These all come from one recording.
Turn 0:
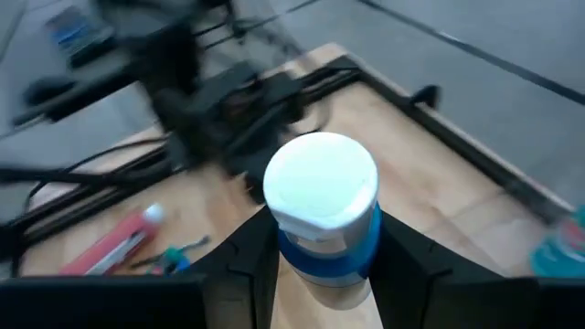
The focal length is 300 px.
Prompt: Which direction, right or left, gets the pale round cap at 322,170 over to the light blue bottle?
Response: right

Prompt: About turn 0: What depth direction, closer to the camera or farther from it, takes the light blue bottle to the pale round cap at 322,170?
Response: closer

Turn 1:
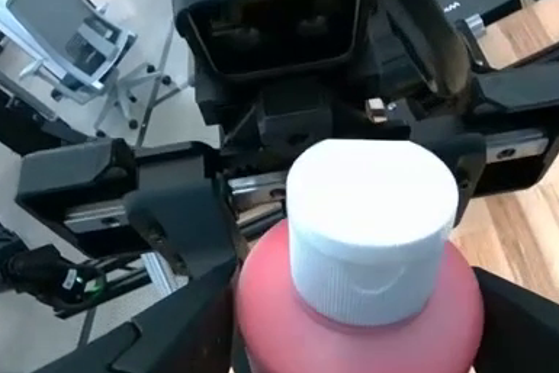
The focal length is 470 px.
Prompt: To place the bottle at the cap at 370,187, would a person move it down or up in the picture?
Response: up

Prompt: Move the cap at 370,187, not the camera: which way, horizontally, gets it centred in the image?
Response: left

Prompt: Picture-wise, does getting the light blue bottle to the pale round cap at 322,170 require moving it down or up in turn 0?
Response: up

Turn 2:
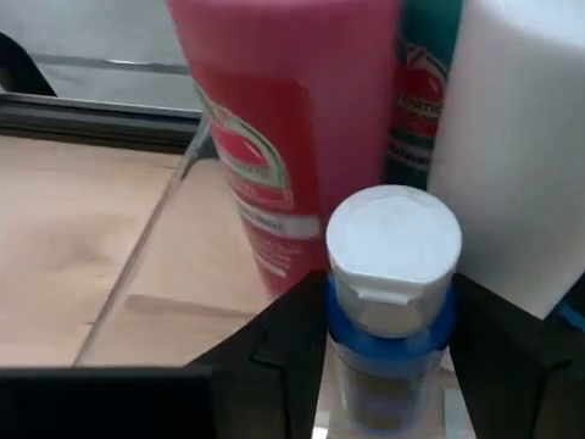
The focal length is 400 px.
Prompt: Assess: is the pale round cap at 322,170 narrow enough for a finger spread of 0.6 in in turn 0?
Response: No

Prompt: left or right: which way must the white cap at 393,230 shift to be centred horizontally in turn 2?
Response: left

